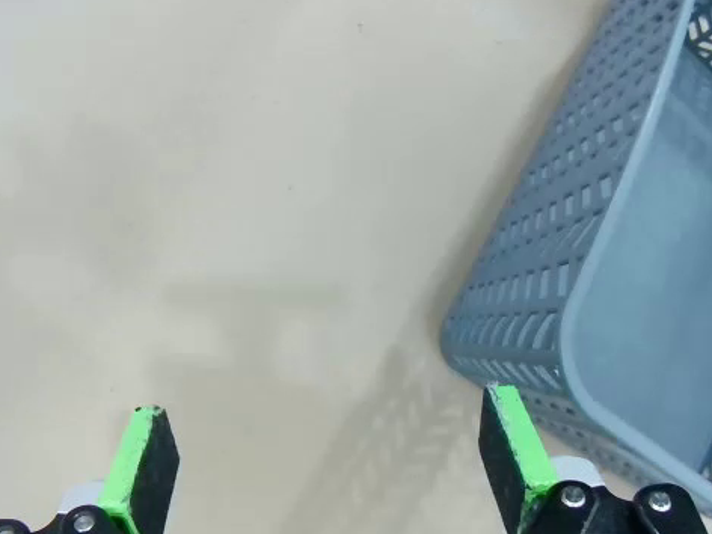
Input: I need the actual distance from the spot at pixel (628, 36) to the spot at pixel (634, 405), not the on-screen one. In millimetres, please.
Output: 197 millimetres.
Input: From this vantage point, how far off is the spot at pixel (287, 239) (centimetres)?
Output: 25.2 centimetres.
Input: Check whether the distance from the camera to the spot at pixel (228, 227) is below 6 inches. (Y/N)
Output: N.
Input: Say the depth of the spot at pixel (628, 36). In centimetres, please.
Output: 22.6 centimetres.
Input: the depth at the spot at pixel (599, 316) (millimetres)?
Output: 278 millimetres.
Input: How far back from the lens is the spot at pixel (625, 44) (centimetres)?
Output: 22.2 centimetres.
